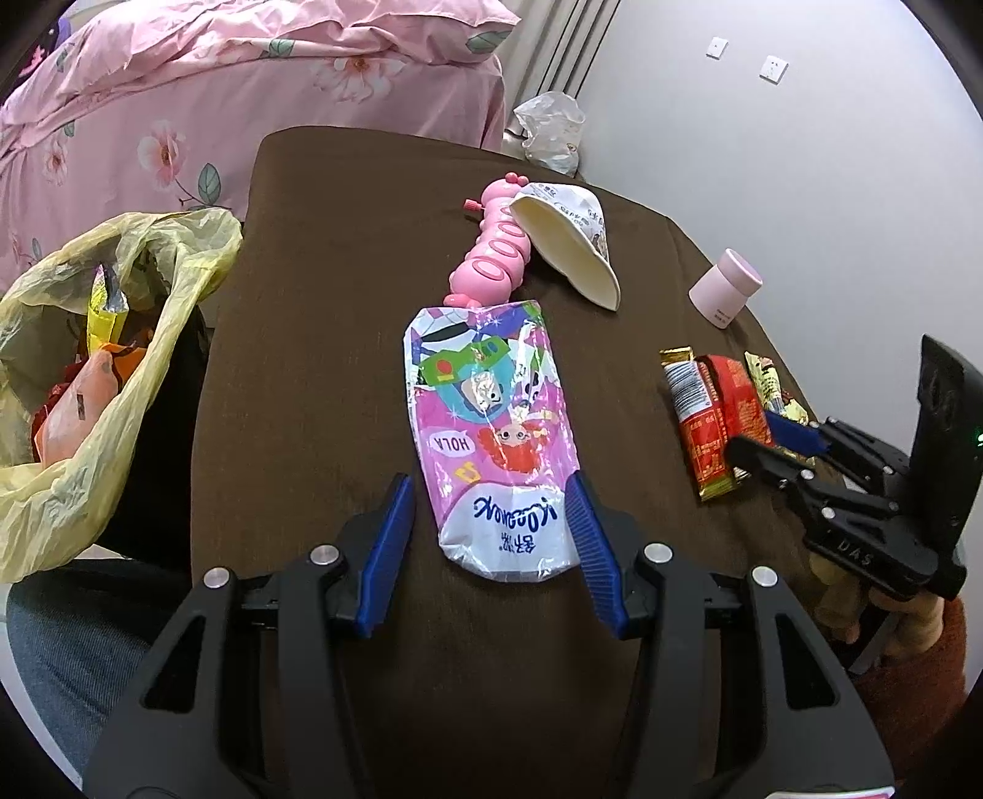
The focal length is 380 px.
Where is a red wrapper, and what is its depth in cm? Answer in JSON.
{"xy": [713, 418], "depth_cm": 17.7}
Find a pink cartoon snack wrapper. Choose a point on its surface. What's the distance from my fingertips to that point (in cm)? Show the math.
Where the fingertips would meet: pixel (486, 490), depth ≈ 13.1 cm
Pink cartoon snack wrapper: pixel (492, 418), depth ≈ 13.3 cm
Ahead = object depth − fingertip depth = 13.3 − 13.1 = 0.2 cm
Right of the fingertips ≈ 0.2 cm
Down from the fingertips ≈ -2.5 cm
Distance = √(ahead² + right² + down²) = √(0.2² + 0.2² + (-2.5)²) = 2.5 cm
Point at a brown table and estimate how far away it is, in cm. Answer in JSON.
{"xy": [320, 308], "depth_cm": 16.0}
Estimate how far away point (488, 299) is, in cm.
17.8
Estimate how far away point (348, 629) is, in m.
0.061
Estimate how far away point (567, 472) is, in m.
0.128
